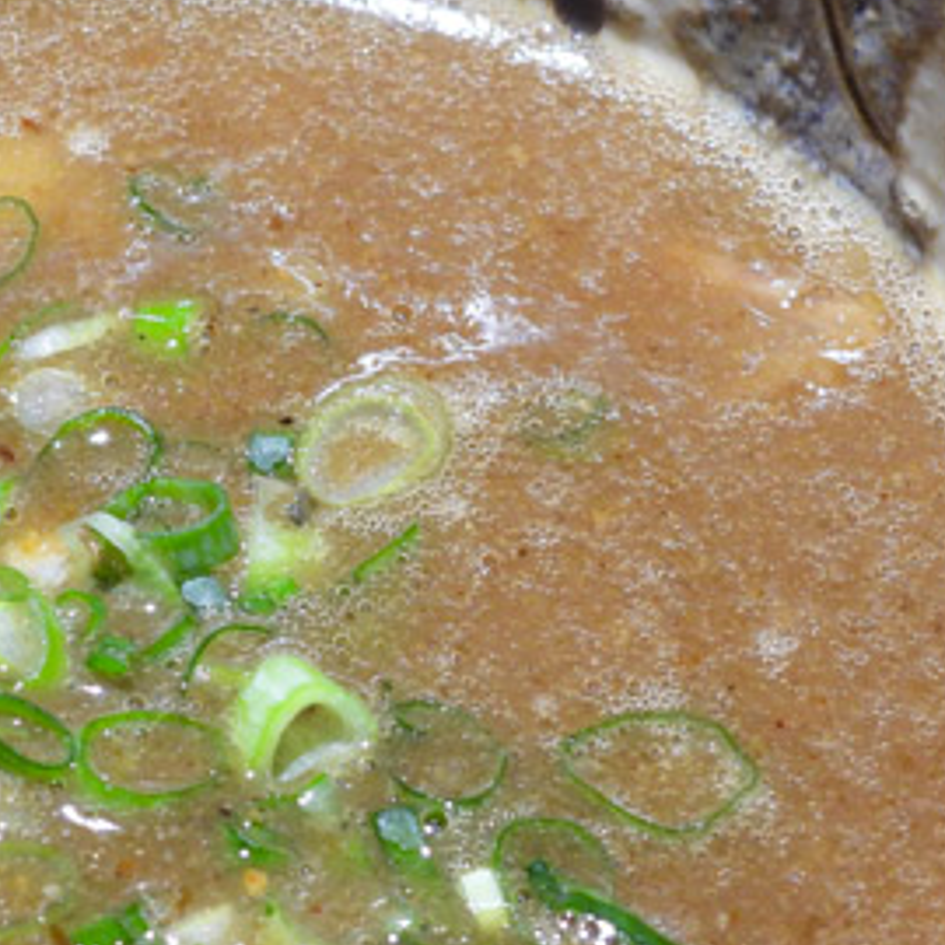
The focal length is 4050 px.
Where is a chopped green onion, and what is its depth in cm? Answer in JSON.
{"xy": [659, 768], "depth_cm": 21.7}
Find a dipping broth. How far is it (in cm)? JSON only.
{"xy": [92, 680], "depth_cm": 21.9}
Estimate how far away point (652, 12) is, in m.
0.255
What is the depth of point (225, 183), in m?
0.249
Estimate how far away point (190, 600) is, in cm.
22.3
